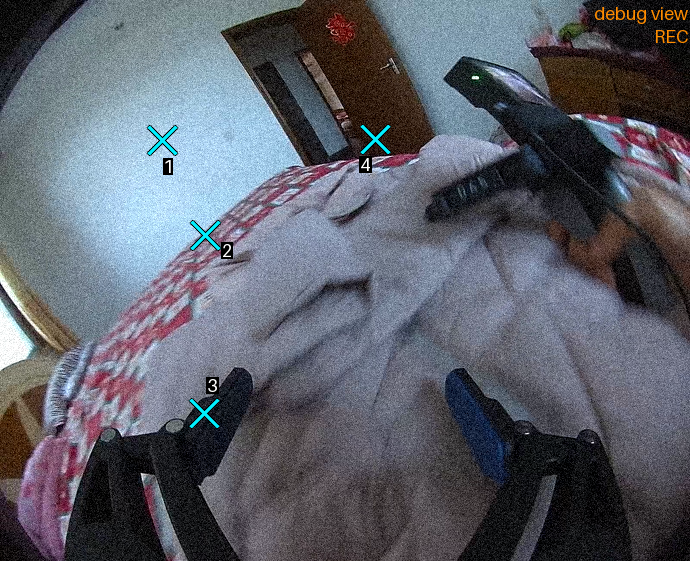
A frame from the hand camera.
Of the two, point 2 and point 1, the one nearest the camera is point 2.
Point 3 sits 0.07 m from the camera.
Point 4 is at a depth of 2.31 m.
